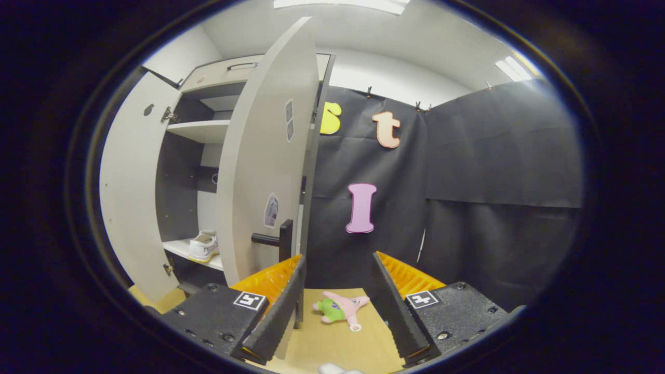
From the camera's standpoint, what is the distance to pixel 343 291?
83.3 cm

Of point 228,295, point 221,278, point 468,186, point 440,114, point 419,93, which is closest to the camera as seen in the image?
point 228,295

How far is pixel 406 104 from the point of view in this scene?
0.919 metres

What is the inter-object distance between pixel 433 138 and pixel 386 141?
334mm

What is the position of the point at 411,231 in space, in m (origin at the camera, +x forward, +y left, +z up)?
(0.943, -0.488, -0.293)

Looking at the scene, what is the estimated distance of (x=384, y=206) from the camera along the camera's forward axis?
0.913m

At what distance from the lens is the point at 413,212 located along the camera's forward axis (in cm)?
93.9

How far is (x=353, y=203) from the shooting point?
88.6 cm

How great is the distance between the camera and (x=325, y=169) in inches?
34.40

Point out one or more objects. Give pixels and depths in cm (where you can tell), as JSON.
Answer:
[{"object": "soft pink star toy", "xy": [340, 307], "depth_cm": 56.6}, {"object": "dark bar handle", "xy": [270, 239]}]

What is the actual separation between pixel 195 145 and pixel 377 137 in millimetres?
928

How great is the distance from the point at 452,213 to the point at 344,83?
1118mm

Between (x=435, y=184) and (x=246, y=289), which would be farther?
(x=435, y=184)

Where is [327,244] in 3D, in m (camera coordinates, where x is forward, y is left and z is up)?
(0.876, 0.037, -0.338)

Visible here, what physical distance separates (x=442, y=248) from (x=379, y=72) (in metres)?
1.427

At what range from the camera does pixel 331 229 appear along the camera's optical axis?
2.879 ft

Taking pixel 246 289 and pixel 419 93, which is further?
pixel 419 93

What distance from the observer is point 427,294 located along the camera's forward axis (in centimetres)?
6.4
